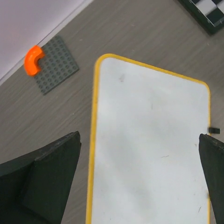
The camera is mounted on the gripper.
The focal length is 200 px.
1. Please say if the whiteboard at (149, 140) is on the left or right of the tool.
Right!
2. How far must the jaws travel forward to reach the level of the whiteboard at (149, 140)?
I'd say 4.0 inches.
